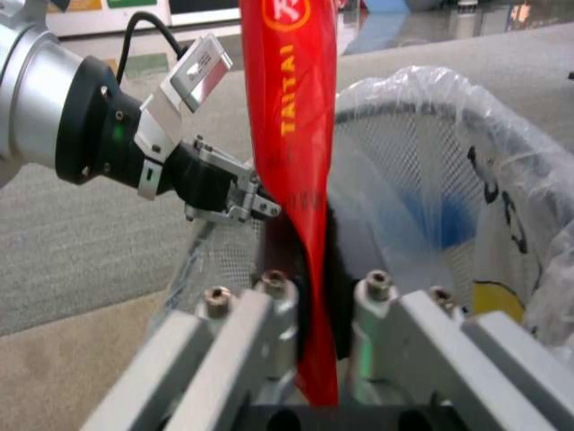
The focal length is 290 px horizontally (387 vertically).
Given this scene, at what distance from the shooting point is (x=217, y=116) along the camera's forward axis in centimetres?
168.6

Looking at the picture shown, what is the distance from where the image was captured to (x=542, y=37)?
2.793m

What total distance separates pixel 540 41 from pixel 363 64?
1.806m

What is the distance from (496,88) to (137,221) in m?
1.948

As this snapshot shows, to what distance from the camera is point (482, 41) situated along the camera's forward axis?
9.492 ft

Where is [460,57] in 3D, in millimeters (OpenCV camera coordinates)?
(1438, -994, 2399)

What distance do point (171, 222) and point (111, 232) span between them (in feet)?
0.620

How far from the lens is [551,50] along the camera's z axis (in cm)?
231.4

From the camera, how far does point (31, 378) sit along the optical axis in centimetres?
56.0

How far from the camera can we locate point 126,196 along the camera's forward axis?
107.6 cm

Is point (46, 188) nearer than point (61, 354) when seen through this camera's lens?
No

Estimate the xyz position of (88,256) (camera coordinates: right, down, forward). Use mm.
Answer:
(-578, 89, 828)

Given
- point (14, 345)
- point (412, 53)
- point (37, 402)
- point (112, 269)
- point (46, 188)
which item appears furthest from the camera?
point (412, 53)

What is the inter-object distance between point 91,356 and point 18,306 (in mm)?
287

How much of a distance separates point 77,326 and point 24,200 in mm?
750

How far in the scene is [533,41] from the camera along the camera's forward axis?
2.676m

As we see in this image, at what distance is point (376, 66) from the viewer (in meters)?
2.252

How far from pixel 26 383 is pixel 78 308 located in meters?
0.154

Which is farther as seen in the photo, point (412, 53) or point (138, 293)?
point (412, 53)

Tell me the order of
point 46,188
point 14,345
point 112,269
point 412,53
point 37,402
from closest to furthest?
point 37,402 < point 14,345 < point 112,269 < point 46,188 < point 412,53

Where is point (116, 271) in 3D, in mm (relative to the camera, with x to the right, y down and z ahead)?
(-463, 113, 773)

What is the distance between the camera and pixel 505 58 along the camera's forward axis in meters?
2.233

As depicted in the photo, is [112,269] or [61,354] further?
[112,269]
